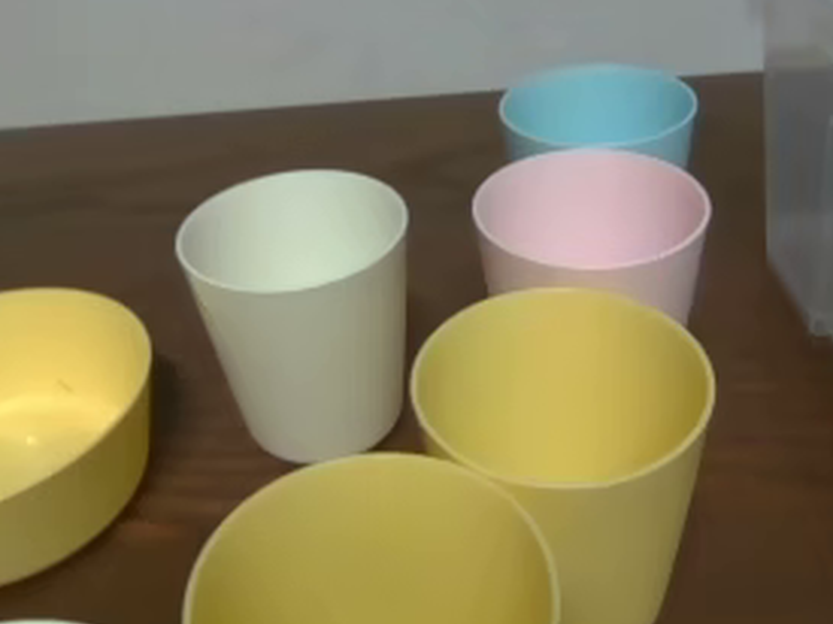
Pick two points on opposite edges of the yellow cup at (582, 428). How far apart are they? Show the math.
Actual size ≈ 8.6 cm
Opposite edges: (503, 294), (668, 572)
Size in pixels = √((668 - 503)² + (572 - 294)²) = 323 px
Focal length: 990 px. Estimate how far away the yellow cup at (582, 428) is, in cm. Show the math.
Depth = focal length × actual size / size in pixels = 990 × 8.6 / 323 = 26.4 cm
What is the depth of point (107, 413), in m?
0.373
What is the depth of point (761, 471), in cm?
32.7
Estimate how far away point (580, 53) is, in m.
0.600
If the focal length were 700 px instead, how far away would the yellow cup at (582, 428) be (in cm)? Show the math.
Depth = focal length × actual size / size in pixels = 700 × 8.6 / 323 = 18.6 cm
